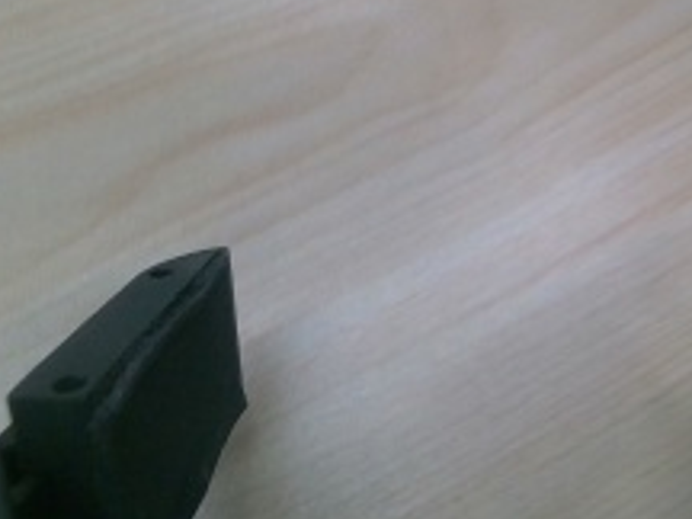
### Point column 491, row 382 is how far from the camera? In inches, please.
~4.4 inches

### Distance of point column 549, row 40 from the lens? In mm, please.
~139 millimetres

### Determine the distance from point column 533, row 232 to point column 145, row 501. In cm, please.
~7.9 centimetres

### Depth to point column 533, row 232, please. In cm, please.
~12.2 centimetres

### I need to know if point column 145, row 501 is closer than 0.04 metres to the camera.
no

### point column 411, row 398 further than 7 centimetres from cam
yes

